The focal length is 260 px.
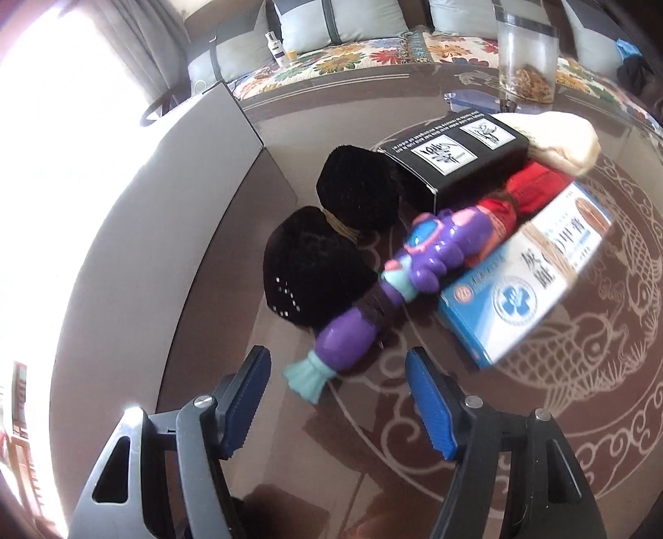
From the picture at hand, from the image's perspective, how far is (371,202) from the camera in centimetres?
13.5

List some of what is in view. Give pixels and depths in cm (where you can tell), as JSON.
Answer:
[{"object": "cream cloth", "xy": [555, 137]}, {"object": "tall pale bin wall", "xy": [165, 207], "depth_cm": 16.3}, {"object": "purple toy", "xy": [373, 299], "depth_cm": 11.6}, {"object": "black box", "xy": [456, 154], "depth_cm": 12.9}, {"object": "glass jar", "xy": [526, 58]}]

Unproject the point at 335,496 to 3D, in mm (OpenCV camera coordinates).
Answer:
(0, 113, 102)

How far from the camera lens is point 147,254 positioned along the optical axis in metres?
0.152

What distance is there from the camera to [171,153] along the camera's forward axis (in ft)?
0.508

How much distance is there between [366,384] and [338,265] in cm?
6.3

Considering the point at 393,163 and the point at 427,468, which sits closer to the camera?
the point at 427,468

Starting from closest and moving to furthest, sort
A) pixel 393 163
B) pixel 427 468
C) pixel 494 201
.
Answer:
1. pixel 427 468
2. pixel 494 201
3. pixel 393 163

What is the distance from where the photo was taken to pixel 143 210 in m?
0.143

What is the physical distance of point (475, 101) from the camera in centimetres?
16.7

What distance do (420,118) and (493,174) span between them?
4.92 inches

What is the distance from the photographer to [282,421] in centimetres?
12.9

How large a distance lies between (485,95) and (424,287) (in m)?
0.220

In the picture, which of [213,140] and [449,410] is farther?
[213,140]

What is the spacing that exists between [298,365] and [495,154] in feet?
0.559

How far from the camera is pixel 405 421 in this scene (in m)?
0.111

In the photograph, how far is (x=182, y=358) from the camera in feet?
0.559

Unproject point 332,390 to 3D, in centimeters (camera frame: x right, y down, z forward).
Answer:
(-0.2, 5.7, 12.9)
